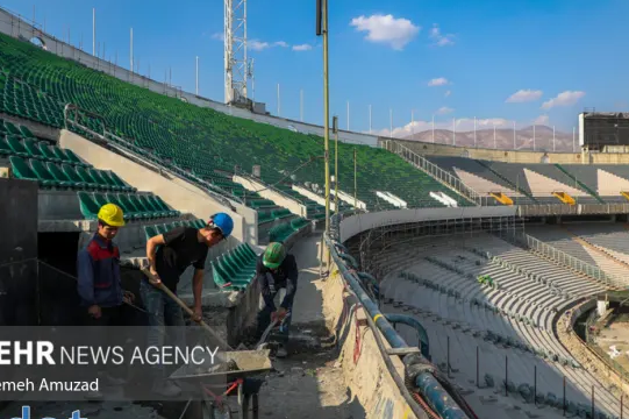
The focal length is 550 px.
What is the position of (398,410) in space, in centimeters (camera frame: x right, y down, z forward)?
(49, 117, 320)

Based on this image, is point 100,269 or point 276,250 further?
point 276,250

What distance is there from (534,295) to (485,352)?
11.3 meters

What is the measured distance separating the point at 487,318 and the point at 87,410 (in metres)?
17.1

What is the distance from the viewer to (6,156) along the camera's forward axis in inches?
321

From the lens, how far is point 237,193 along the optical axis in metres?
18.1

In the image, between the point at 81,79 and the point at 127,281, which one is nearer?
the point at 127,281

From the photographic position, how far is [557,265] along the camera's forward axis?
32209mm

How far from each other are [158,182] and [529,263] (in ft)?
81.7

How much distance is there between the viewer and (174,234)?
16.6ft

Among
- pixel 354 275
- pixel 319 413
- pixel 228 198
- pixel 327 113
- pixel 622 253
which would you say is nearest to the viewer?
pixel 319 413

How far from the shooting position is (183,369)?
14.0ft

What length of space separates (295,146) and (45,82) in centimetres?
1857

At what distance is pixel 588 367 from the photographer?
17.6m

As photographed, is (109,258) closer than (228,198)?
Yes

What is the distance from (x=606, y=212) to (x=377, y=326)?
1623 inches

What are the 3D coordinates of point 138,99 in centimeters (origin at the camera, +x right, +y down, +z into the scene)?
(-957, -603, 3075)

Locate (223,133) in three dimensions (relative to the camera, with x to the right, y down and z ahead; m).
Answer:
(-5.44, -4.62, 33.61)

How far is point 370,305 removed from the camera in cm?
504

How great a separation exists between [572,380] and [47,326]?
14341 mm

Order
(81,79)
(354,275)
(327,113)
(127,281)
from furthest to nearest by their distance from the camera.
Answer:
(81,79), (327,113), (354,275), (127,281)

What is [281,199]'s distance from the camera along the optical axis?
21.4m

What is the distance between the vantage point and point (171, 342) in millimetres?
5059
